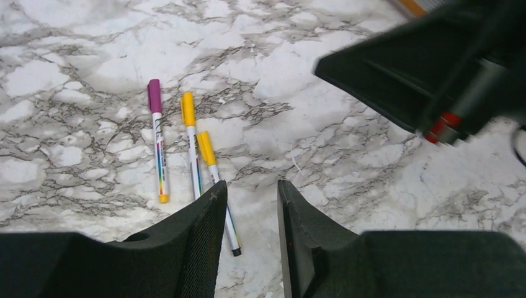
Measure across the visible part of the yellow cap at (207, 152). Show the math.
Actual size ~ 3.8 cm
Edge pixels: (201, 133), (211, 165)
Apparent size = sqrt((211 - 201)**2 + (165 - 133)**2) = 34 px
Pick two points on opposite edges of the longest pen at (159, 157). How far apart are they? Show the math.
Actual size ~ 14.0 cm
Edge pixels: (152, 79), (164, 202)
Apparent size = sqrt((164 - 152)**2 + (202 - 79)**2) = 124 px
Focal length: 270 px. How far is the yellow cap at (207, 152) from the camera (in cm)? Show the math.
Depth = focal length * actual size / apparent size = 270 * 3.8 / 34 = 30.2 cm
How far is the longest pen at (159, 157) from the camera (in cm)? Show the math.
Depth = focal length * actual size / apparent size = 270 * 14.0 / 124 = 30.5 cm
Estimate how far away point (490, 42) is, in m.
0.125
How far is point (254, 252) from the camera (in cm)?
29.1
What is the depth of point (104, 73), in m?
0.307
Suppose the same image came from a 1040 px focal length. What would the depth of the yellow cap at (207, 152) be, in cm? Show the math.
Depth = focal length * actual size / apparent size = 1040 * 3.8 / 34 = 116.2 cm
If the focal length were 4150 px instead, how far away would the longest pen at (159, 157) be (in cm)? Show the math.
Depth = focal length * actual size / apparent size = 4150 * 14.0 / 124 = 468.5 cm
